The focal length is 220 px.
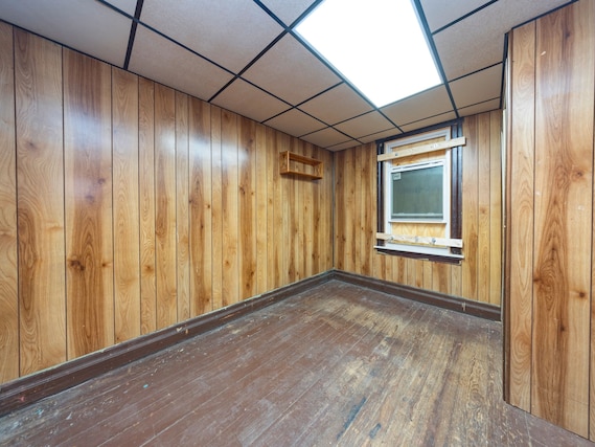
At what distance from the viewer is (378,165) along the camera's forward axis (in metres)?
3.16

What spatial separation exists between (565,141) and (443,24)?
0.92m

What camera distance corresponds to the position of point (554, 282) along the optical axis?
1.09 metres

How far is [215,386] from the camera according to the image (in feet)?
4.87

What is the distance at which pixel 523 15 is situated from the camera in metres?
1.11

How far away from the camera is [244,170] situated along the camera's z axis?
2.52 meters

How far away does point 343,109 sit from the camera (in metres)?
2.23

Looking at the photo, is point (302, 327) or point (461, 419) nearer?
point (461, 419)

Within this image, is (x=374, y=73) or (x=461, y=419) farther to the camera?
(x=374, y=73)

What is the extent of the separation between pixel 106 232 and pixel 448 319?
3.23 meters

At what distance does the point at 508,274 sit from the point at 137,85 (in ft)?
9.67

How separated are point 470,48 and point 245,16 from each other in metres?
1.42

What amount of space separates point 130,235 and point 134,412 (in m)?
1.17

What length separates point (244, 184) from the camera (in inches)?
99.2

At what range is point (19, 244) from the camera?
1.42 metres

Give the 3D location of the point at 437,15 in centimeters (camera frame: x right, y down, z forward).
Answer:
(78, -114, 114)

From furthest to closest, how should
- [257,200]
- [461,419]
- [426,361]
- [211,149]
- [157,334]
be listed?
[257,200]
[211,149]
[157,334]
[426,361]
[461,419]

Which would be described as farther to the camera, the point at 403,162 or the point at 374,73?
the point at 403,162

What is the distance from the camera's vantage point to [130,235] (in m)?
1.81

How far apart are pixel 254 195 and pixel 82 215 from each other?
1.44 metres

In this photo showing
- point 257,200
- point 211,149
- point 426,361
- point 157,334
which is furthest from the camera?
point 257,200

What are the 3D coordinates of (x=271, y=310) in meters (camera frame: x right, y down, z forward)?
(-0.29, 1.04, 2.63)

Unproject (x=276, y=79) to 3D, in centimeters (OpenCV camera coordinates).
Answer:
(-15, -115, 176)
